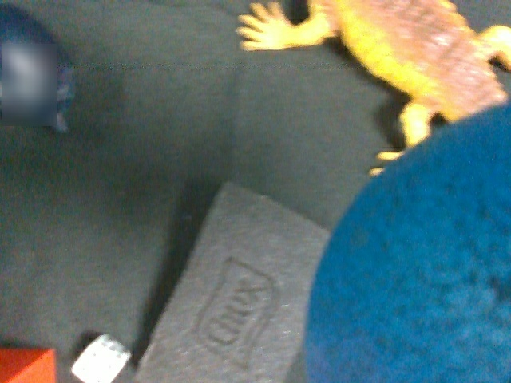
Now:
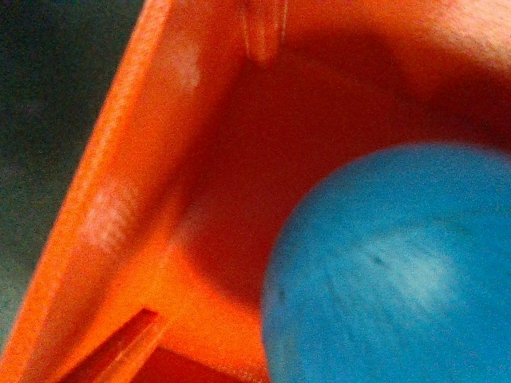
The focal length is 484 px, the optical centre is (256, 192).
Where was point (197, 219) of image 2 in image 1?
out of view
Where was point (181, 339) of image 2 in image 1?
out of view
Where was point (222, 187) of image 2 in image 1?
out of view
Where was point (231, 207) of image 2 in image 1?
out of view
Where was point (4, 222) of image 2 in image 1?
out of view
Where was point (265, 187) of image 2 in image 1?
out of view
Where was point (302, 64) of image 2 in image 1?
out of view
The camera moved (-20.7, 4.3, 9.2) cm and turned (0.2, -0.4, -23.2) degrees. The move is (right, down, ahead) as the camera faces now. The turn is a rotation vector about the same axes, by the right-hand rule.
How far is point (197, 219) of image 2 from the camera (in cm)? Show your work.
In image 1: out of view, so can't triangulate
Depth ≈ 13.9 cm
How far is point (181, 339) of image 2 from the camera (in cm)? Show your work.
In image 1: out of view, so can't triangulate
Depth ≈ 14.0 cm
